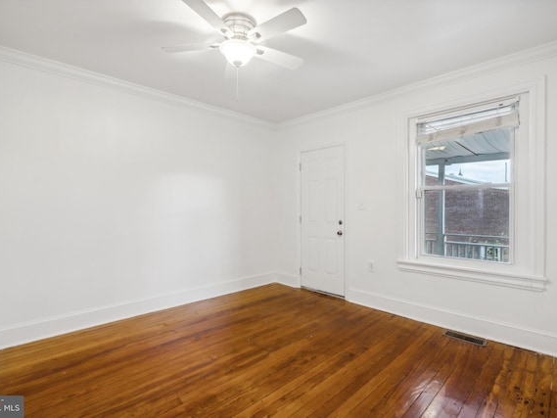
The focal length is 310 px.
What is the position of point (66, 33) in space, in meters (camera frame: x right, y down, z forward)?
(-1.69, -1.39, 2.38)

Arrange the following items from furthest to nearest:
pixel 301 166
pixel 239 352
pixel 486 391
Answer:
pixel 301 166, pixel 239 352, pixel 486 391

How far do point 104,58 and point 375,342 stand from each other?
3.62 metres

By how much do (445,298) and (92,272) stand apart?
12.1 ft

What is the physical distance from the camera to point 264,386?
2153mm

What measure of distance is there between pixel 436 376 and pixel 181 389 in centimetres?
186

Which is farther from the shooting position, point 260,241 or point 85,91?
point 260,241

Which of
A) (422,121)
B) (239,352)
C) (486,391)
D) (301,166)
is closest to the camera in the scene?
(486,391)

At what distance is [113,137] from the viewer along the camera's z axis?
3263mm

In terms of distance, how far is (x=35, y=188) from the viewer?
2.78 m

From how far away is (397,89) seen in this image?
3.53 meters

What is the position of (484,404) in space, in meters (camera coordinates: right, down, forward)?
(1.31, 1.25, 2.01)

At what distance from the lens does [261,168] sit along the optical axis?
4.84 metres

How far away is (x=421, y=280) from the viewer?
3.42 metres

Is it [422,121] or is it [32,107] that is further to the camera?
[422,121]

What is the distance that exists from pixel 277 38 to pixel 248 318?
9.09 ft

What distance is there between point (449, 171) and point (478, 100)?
0.73 m

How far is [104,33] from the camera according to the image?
2389 mm

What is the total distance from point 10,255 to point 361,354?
3195 millimetres

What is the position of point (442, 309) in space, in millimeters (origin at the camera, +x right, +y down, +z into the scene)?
(1708, 1050, 3253)

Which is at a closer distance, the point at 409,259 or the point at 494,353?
the point at 494,353

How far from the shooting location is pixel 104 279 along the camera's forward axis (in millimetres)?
3197

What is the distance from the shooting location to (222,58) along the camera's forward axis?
2.81 meters
